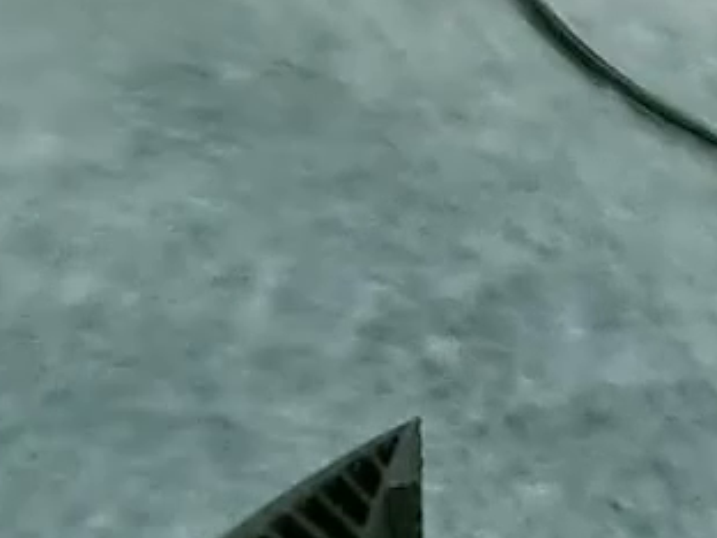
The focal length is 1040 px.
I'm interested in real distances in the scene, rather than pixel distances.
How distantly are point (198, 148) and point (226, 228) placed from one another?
20mm

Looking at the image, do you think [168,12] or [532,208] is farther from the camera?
[168,12]

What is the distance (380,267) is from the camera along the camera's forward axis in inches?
8.69

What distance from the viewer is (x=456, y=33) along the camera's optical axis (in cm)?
23.2

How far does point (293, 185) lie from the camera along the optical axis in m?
0.23

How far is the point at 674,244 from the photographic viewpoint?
0.21m

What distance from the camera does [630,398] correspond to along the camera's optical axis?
0.676 ft

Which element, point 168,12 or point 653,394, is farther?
point 168,12

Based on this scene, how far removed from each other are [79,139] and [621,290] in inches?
4.87

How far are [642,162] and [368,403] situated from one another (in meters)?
0.08

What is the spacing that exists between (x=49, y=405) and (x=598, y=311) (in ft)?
0.38

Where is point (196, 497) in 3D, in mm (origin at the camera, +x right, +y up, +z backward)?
(-33, -47, -216)

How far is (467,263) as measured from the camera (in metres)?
0.22

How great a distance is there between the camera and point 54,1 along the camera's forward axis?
249mm

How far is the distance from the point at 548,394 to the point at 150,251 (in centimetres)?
9.1

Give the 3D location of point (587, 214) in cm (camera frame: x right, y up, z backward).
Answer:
(4.8, 1.2, -21.6)

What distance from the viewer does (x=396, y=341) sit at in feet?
0.71

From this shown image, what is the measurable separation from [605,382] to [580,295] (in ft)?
0.06

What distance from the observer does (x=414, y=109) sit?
0.23 metres

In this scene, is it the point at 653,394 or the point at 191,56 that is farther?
the point at 191,56

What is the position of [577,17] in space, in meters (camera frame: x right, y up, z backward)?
(0.048, 0.056, -0.228)
